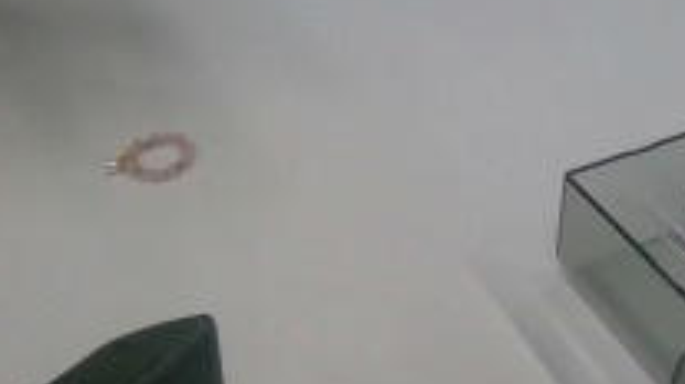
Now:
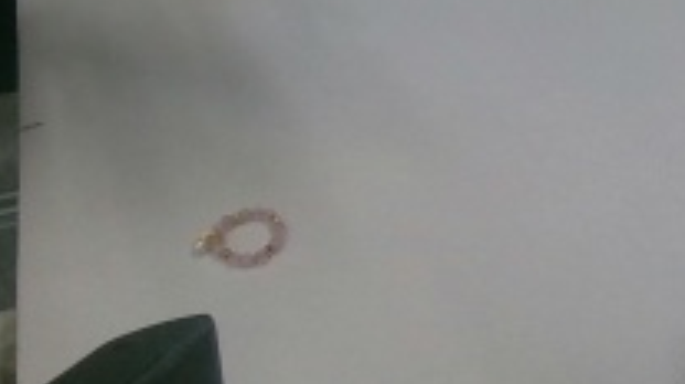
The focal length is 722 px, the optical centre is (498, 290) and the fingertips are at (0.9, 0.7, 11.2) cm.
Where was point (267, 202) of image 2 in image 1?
[176, 127]
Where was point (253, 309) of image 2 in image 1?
[166, 214]
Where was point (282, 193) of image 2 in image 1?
[191, 121]
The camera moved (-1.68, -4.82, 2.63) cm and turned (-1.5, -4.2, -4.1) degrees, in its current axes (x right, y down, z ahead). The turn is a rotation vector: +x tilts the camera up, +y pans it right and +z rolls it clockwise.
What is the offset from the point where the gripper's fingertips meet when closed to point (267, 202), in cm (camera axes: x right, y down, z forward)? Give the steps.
Same point in image 1: (176, 127)
Lens distortion: small
Without the rotation = (176, 127) rotated by (1.5, 4.2, 4.1) degrees = (248, 92)
Shift in y = 92 − 202 = -110 px
Pixels from centre = 92 − 290 = -198 px
Depth = (focal length × move down − pixels from centre × move ahead) / shift = (722 × (-4.82) − (-198) × 2.63) / (-110) = (-3480.04 − (-520.74)) / (-110) = -2959.3 / (-110) = 26.9 cm
Right of the camera = (x − centre x) × depth / focal length = (267 − 498) × 26.9 / 722 = -8.6 cm
Down from the camera = (y − centre y) × depth / focal length = (202 − 290) × 26.9 / 722 = -3.3 cm
Offset = (right, down, depth) − fingertips = (-8.6, -3.3, 26.9) − (0.9, 0.7, 11.2) = (-9.5, -4.0, 15.7) cm
Would the fingertips close on that exact spot? no
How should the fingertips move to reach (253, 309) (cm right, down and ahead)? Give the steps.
Same point in image 1: (166, 214)
Lens distortion: small
Without the rotation = (166, 214) rotated by (1.5, 4.2, 4.1) degrees = (234, 176)
Shift in y = 176 − 309 = -133 px
Pixels from centre = 176 − 290 = -114 px
Depth = (focal length × move down − pixels from centre × move ahead) / shift = (722 × (-4.82) − (-114) × 2.63) / (-133) = (-3480.04 − (-299.82)) / (-133) = -3180.22 / (-133) = 23.9 cm
Right of the camera = (x − centre x) × depth / focal length = (253 − 498) × 23.9 / 722 = -8.1 cm
Down from the camera = (y − centre y) × depth / focal length = (309 − 290) × 23.9 / 722 = 0.6 cm
Offset = (right, down, depth) − fingertips = (-8.1, 0.6, 23.9) − (0.9, 0.7, 11.2) = (-9.0, -0.1, 12.7) cm
Would the fingertips close on that exact spot? no
